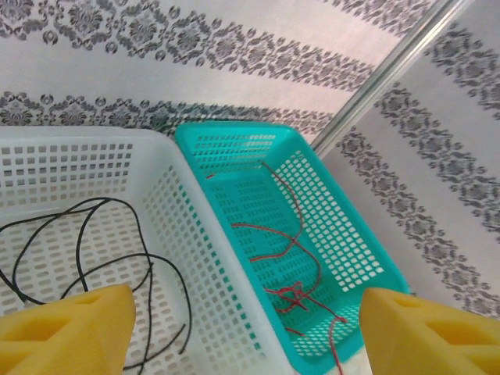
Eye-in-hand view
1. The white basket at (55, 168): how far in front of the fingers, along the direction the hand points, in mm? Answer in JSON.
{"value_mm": 249}
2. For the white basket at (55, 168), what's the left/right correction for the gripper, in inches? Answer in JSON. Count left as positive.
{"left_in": 8.5}
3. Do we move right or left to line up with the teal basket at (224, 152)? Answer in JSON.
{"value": "left"}
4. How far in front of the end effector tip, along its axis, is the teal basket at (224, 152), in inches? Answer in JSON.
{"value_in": 16.5}
